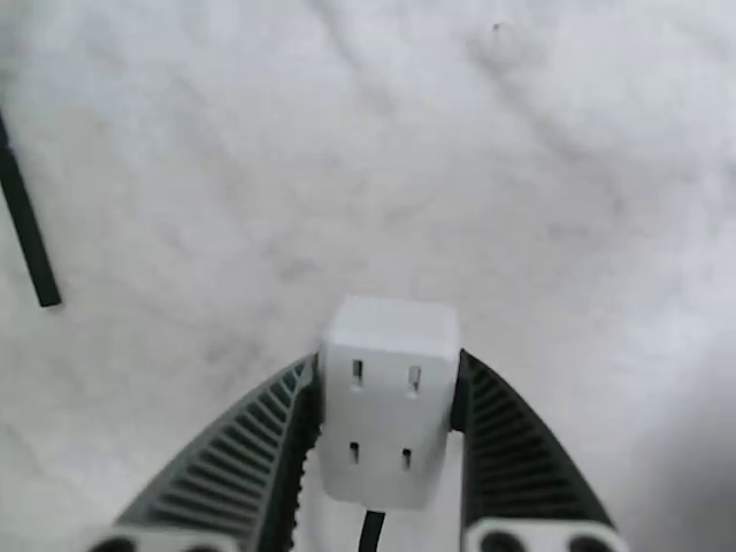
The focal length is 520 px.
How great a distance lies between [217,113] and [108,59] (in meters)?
0.029

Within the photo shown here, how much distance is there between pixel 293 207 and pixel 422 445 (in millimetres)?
69

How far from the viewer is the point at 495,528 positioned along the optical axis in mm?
75

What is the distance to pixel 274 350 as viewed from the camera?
153 mm

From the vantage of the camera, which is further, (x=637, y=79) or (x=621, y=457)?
(x=621, y=457)

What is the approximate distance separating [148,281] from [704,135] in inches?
5.95

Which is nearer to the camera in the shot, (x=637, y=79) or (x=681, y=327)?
(x=637, y=79)

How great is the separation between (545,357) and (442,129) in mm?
71

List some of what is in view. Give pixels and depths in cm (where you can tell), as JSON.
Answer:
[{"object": "white outlet socket", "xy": [385, 397], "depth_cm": 11.0}, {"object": "dark cord", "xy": [370, 533]}]

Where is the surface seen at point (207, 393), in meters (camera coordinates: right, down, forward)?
(-0.049, 0.035, 0.158)

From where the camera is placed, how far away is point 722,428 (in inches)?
6.16

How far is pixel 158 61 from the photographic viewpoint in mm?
128

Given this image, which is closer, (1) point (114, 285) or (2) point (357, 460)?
(2) point (357, 460)

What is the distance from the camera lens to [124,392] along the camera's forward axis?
15.9cm

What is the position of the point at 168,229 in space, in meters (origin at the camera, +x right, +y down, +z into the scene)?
(-0.054, -0.013, 0.142)

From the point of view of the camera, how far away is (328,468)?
0.392 feet

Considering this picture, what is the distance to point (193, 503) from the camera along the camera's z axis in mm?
82

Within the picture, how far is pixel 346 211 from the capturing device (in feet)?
0.455
